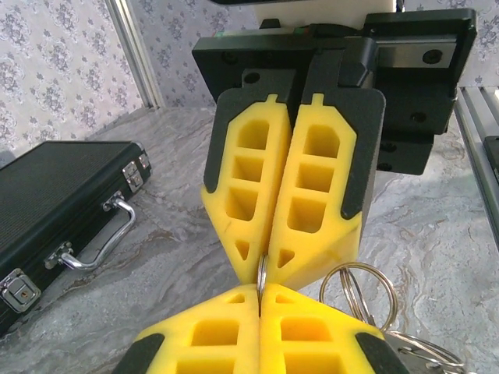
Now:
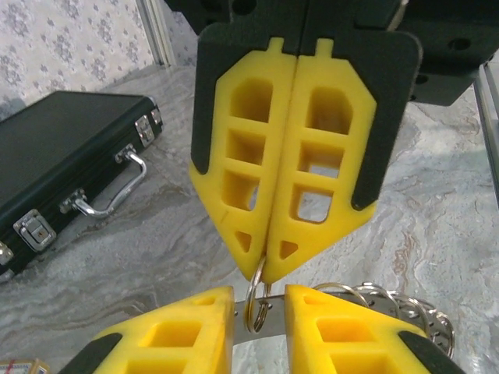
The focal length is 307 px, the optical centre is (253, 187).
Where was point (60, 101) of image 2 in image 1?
[48, 152]
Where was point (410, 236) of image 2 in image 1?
[406, 270]
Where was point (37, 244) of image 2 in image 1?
[20, 305]
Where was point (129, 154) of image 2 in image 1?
[117, 202]
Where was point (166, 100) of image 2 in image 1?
[155, 143]
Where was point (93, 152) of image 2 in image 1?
[79, 203]
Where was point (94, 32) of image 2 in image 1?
[83, 82]
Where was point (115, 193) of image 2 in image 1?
[103, 243]
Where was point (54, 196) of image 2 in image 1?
[38, 252]
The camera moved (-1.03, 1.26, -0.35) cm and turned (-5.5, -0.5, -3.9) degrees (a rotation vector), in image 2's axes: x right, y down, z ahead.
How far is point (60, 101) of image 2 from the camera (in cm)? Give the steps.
Same point in image 1: (48, 152)
Lens distortion: small
With the camera's turn undone = (48, 152) rotated by (5.5, 0.5, 3.9) degrees = (52, 108)
Shift in x = 52 - 60 = -8 px, too small to triangulate
Depth ≈ 47.2 cm
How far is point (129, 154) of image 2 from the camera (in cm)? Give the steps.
Same point in image 1: (117, 202)
Lens distortion: small
With the camera's turn undone = (117, 202) rotated by (5.5, 0.5, 3.9) degrees = (120, 163)
Shift in x = 120 - 129 = -9 px, too small to triangulate
Depth ≈ 40.4 cm
